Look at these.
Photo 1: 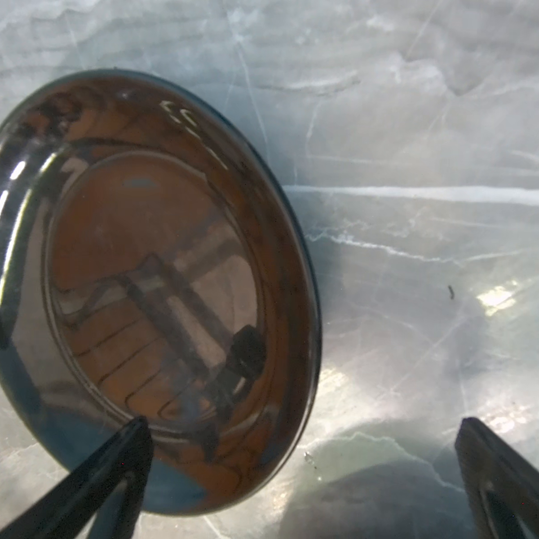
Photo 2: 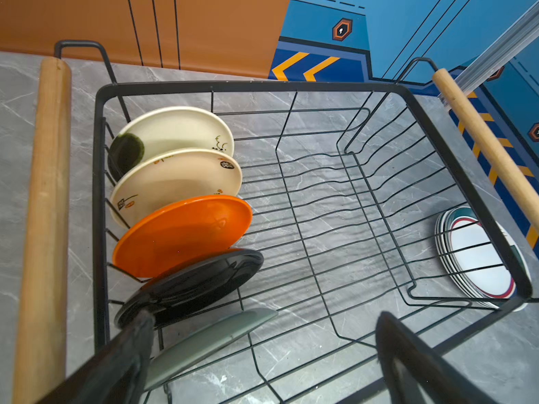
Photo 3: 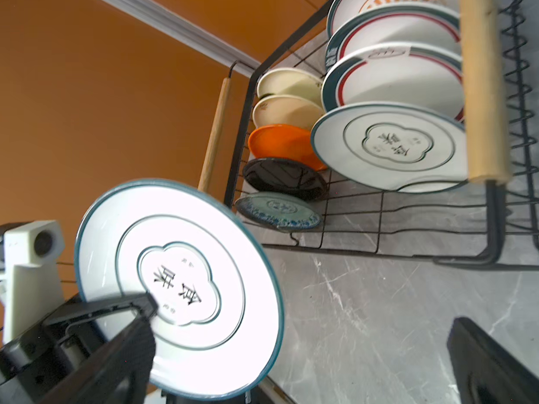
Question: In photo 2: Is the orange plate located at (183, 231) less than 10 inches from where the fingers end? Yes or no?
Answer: yes

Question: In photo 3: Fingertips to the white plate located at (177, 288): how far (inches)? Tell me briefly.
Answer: About 7.0 inches from the white plate located at (177, 288).

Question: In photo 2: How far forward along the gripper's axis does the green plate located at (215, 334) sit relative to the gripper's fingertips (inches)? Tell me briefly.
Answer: It's 2.0 inches.

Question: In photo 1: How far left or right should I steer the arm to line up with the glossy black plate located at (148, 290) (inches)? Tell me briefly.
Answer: 2.5 inches to the left, roughly.

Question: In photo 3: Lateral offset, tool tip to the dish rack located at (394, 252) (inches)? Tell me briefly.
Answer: Roughly 4.8 inches to the right.

